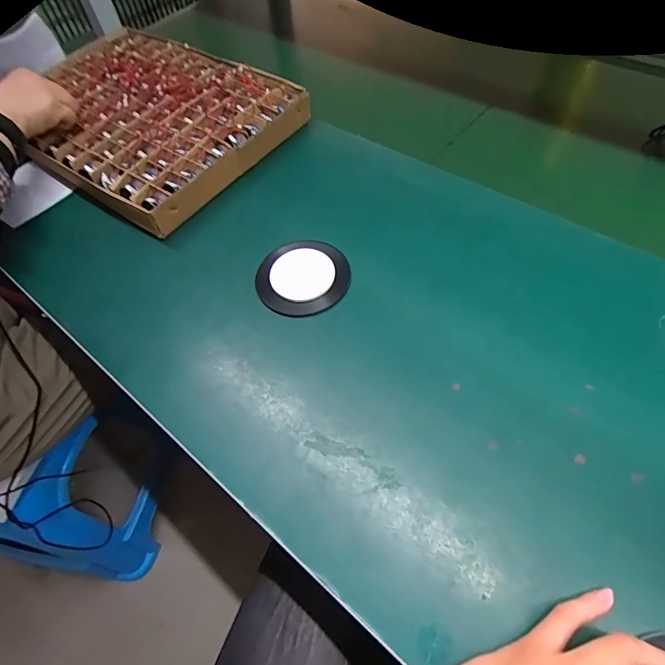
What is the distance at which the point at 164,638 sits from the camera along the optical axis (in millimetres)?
1025

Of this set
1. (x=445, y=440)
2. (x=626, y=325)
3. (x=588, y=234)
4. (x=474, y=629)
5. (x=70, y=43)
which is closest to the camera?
(x=474, y=629)

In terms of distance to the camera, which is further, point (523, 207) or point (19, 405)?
point (19, 405)

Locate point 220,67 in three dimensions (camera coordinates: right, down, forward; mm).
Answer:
(-175, -412, 667)

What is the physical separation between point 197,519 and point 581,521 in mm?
931

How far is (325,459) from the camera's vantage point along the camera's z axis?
36.1cm

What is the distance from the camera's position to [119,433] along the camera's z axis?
0.833 m

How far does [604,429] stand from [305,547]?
259mm

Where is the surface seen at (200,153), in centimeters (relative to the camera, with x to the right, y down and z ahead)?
(-16.7, -22.7, 54.4)

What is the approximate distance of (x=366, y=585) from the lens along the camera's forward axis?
31.0 cm

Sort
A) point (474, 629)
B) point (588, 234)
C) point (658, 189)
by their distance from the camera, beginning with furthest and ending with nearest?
1. point (658, 189)
2. point (588, 234)
3. point (474, 629)

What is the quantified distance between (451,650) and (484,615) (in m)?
0.032

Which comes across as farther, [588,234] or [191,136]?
[191,136]

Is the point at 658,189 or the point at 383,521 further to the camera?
the point at 658,189

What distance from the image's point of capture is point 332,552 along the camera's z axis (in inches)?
12.69

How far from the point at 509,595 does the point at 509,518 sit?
52 millimetres

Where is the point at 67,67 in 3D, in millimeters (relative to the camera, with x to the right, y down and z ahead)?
(-453, -453, 733)

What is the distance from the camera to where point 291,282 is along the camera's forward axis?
1.496 feet

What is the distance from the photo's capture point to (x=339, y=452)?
1.194 feet

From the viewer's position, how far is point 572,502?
328 millimetres

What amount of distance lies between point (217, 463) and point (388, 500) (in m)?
0.147

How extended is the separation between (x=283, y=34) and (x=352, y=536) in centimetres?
121.5

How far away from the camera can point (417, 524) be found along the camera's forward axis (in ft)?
1.080
